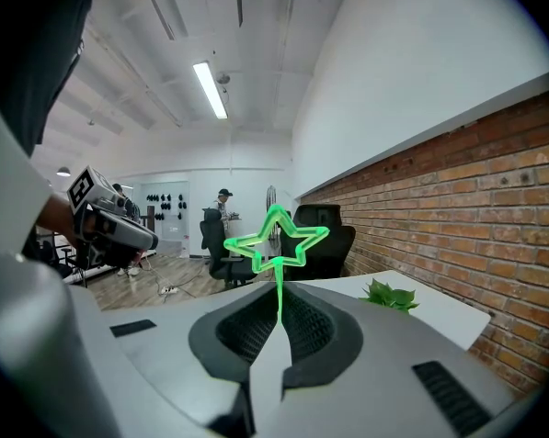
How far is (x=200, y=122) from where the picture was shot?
2.997m

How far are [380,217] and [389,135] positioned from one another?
52.0 centimetres

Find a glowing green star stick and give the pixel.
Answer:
(276, 242)

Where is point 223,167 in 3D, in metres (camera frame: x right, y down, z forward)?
(-1.264, -1.257, 3.189)

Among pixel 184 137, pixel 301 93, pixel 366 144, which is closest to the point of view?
pixel 366 144

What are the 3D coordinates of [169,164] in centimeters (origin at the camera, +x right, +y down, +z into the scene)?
(-279.1, -143.0, 307.3)

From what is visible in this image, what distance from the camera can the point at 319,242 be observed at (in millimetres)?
903

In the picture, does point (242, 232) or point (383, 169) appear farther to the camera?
point (242, 232)

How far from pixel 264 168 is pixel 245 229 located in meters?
1.530

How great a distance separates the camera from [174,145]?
3044 millimetres

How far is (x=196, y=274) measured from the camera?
2.351 metres

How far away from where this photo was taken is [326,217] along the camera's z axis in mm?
829

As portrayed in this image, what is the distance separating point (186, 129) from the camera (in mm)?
3049

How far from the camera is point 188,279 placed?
82.86 inches

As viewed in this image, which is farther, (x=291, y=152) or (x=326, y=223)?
(x=291, y=152)

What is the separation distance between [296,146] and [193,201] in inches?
108.48

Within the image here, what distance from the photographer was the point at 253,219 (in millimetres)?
3259

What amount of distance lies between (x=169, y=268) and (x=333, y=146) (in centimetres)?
355.9
